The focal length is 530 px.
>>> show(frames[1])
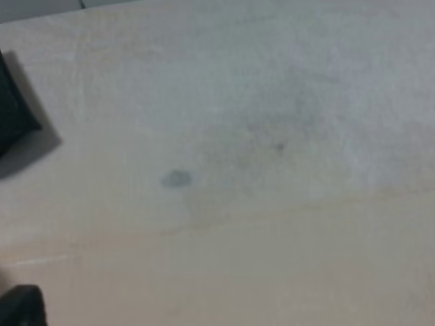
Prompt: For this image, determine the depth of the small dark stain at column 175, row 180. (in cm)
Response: Approx. 46.7 cm.

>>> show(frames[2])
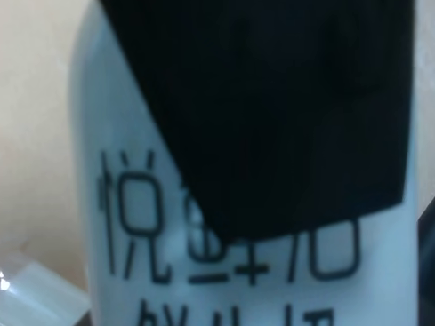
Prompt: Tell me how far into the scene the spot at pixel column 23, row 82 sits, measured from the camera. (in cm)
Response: Approx. 35.7 cm.

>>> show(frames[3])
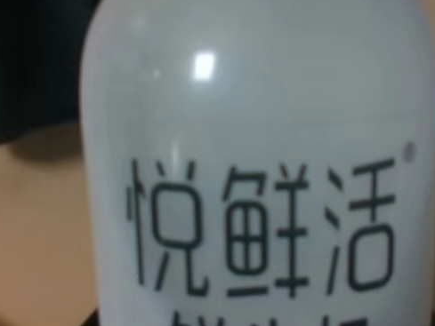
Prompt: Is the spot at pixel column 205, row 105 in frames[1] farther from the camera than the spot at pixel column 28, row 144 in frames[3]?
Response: Yep.

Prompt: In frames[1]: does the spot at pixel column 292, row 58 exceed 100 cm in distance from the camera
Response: Nope.

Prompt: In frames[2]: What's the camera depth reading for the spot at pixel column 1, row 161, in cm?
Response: Approx. 33.9 cm.

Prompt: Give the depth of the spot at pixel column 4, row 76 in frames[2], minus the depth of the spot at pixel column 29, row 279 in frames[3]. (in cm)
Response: 7.3 cm.

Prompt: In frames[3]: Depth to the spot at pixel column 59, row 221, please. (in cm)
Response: Approx. 28.5 cm.

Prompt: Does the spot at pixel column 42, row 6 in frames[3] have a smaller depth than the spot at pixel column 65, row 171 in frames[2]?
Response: Yep.

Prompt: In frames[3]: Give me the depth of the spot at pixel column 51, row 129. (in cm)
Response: Approx. 29.1 cm.

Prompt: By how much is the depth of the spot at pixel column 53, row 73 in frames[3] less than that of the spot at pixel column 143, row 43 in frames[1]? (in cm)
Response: 34.6 cm.

